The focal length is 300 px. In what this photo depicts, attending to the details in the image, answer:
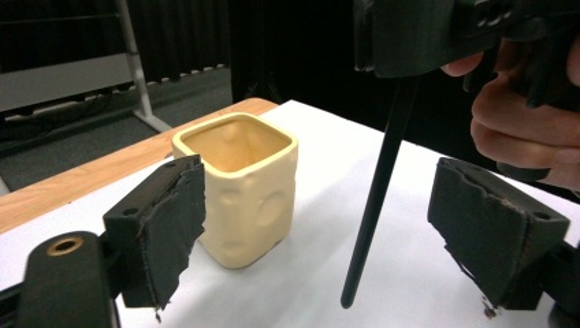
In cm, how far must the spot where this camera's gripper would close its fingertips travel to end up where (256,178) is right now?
10.5

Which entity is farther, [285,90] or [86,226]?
[285,90]

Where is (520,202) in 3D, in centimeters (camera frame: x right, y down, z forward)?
(5.5, 0.9, 7.1)

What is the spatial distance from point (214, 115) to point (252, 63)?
943 millimetres

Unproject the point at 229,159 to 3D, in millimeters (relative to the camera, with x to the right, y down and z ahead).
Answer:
(-60, -5, 293)

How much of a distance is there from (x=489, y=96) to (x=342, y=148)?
1.004 feet

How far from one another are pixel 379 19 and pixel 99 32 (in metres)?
2.145

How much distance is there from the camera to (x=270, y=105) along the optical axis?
23.76 inches

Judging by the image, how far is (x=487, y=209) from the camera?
77 millimetres

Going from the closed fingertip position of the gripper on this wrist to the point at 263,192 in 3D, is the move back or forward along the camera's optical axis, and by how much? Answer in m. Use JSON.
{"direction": "forward", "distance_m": 0.113}

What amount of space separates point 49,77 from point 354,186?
155.8 cm

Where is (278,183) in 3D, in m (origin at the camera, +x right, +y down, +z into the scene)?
(-0.009, 0.015, 0.236)

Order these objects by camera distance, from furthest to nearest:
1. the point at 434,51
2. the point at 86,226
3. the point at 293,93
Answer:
the point at 293,93 > the point at 86,226 > the point at 434,51

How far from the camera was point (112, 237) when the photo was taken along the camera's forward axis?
60mm

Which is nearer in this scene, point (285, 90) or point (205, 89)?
point (285, 90)

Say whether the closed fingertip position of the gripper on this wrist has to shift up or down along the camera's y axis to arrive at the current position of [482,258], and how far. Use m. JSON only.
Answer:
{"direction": "down", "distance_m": 0.018}

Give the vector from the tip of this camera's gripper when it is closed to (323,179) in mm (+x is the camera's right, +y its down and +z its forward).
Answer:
(33, 12, 270)

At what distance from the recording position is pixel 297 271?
0.271 meters

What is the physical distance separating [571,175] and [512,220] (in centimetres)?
10.4

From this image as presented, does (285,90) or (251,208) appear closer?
(251,208)

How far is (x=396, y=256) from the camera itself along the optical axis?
0.954ft

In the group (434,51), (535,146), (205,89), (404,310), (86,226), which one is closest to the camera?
(434,51)

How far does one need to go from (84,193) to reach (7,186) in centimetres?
127.0

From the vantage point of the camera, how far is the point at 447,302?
0.832 feet

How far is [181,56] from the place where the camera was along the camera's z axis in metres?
2.227

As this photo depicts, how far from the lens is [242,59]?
1.416m

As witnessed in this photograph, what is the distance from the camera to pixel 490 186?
0.261ft
